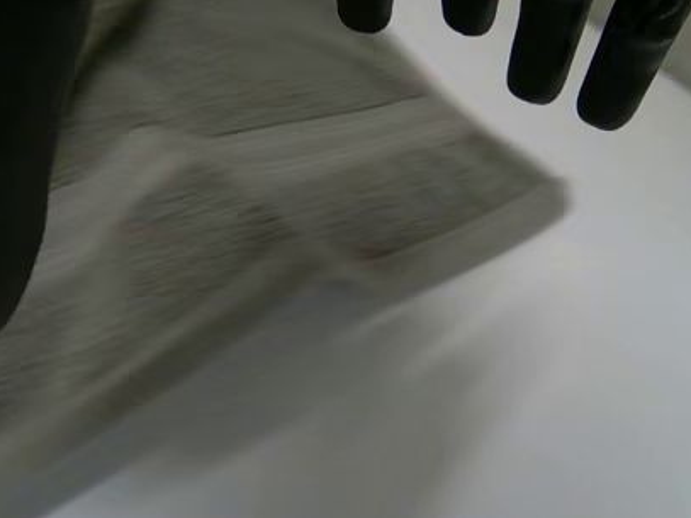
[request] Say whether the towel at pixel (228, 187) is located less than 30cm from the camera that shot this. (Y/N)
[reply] Y
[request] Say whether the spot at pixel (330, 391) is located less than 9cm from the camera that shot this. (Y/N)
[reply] N
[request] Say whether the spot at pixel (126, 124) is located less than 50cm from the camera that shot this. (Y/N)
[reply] Y
